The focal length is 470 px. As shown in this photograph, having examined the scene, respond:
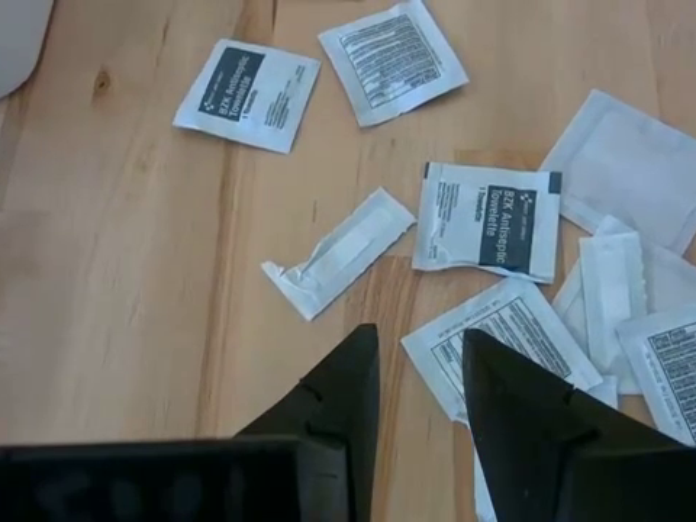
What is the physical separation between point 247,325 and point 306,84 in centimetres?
11.2

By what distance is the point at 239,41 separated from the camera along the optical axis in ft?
0.760

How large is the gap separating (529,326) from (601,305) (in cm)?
2.8

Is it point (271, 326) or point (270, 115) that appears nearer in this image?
point (271, 326)

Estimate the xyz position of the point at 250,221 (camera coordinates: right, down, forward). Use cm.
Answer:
(-4.2, -1.7, 20.6)

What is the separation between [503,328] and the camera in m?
0.176

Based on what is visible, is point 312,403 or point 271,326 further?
point 271,326

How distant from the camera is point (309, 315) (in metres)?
0.191

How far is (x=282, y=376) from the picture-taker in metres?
0.186

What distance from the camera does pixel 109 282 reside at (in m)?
0.209

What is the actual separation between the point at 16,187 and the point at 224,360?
133 millimetres

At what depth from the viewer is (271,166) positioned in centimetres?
21.1

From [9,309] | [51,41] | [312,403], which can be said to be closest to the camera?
[312,403]

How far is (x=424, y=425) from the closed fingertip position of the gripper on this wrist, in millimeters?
78

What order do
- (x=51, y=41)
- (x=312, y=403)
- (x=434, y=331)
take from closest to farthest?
(x=312, y=403)
(x=434, y=331)
(x=51, y=41)

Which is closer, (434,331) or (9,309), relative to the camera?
(434,331)

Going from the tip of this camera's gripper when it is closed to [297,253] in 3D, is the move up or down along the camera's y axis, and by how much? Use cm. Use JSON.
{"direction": "up", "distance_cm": 2.3}

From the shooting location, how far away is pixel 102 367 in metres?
0.199

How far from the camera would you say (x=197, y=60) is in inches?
9.16

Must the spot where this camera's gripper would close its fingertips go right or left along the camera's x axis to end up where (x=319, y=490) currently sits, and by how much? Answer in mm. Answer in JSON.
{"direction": "left", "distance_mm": 21}

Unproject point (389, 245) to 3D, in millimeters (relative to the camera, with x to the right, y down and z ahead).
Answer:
(17, -6, 193)

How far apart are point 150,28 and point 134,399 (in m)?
0.179

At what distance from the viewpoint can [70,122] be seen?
0.234m

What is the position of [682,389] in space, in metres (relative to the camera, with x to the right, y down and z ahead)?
(0.120, 0.046, 0.159)

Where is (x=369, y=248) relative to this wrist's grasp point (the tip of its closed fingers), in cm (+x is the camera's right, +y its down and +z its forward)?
(-0.9, -2.5, 8.5)

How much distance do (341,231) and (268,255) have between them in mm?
32

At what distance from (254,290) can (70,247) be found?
0.088 m
